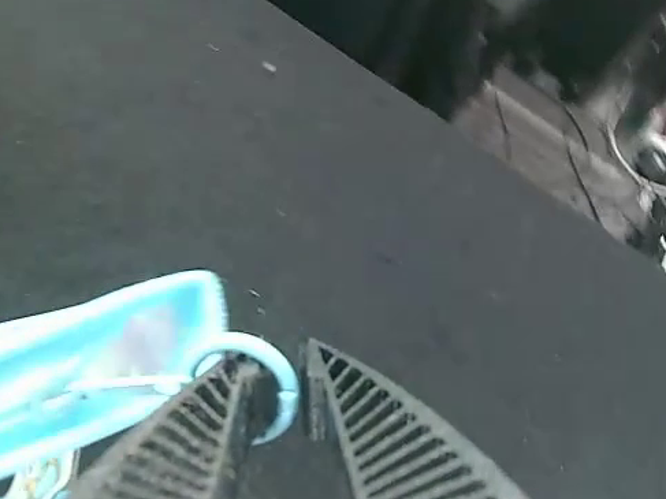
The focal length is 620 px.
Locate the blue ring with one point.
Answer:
(263, 391)

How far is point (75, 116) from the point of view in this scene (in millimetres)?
371

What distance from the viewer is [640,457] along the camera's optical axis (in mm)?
368

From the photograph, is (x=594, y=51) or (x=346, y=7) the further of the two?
(x=594, y=51)

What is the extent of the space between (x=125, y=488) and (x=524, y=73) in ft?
5.256

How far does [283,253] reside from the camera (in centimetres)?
36.8

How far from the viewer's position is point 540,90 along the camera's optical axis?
5.156 feet

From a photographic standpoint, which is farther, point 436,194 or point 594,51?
point 594,51

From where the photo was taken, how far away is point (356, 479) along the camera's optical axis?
0.310ft

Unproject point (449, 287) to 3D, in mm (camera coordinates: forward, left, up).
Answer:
(388, -73, -24)

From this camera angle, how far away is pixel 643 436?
374 mm

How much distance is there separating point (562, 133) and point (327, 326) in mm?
1340

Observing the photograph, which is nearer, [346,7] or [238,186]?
[238,186]

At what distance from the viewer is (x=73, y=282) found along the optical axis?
1.072 feet

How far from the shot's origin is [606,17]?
134.7 centimetres

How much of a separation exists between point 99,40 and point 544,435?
36.6 centimetres

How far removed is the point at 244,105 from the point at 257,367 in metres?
0.310

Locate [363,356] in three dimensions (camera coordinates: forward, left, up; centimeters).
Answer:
(35.1, -1.7, -6.0)
